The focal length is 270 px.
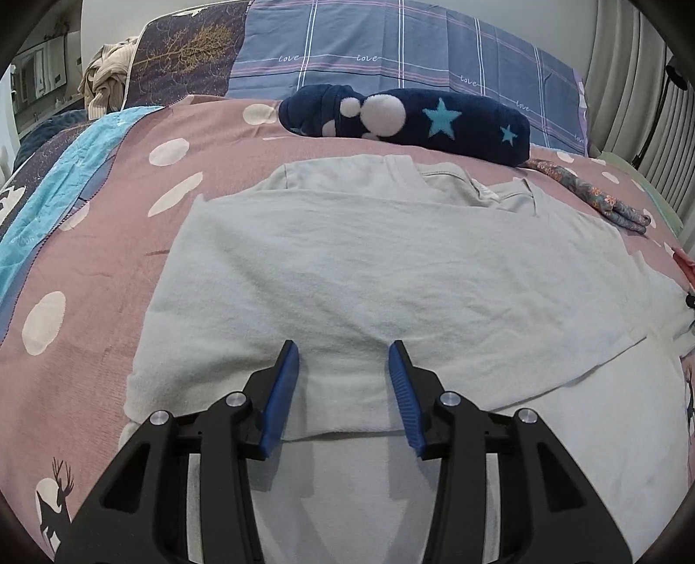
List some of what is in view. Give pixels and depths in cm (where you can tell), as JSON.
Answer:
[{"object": "plaid pillow", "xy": [392, 42]}, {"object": "pale grey-green T-shirt", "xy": [392, 269], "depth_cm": 14.6}, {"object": "pink dotted bed cover", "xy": [108, 304]}, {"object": "navy star-patterned garment", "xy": [435, 117], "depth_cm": 28.7}]

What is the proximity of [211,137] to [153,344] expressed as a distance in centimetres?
39.4

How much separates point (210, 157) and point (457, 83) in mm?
821

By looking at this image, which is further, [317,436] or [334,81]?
[334,81]

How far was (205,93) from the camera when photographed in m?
0.62

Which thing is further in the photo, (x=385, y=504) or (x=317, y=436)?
(x=317, y=436)

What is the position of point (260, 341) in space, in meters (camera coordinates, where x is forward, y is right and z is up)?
(0.114, -0.039, -0.027)

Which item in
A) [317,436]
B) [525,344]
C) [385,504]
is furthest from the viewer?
[525,344]

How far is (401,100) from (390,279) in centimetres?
28.5

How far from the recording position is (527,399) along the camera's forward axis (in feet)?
0.33

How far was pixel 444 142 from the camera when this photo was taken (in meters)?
0.30

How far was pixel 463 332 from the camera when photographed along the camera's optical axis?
12.5 cm

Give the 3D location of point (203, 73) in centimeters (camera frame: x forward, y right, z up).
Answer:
(59.6, -48.6, 70.8)

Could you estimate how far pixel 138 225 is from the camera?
0.19m

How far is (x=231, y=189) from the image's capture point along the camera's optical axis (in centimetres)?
21.2

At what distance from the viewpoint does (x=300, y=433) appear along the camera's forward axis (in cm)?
9.3

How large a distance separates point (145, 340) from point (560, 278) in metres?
0.26

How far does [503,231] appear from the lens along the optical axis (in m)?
0.18
